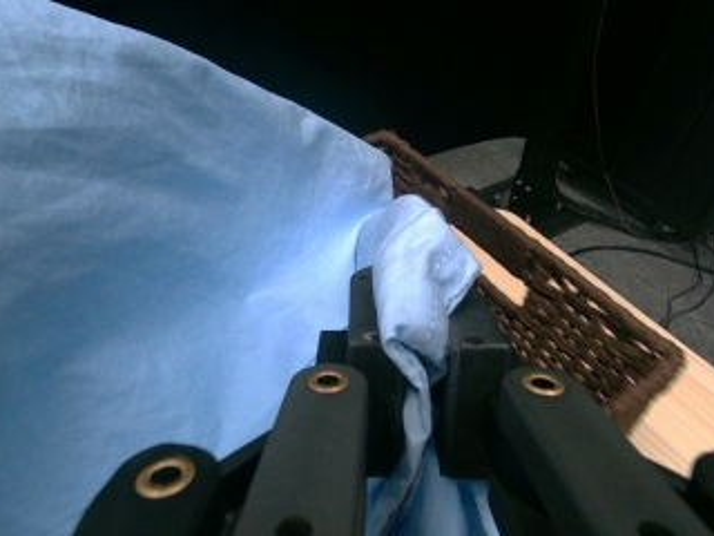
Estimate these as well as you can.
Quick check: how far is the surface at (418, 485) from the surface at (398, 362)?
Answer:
22 millimeters
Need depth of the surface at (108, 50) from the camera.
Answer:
131 millimeters
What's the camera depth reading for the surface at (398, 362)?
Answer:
77 millimeters
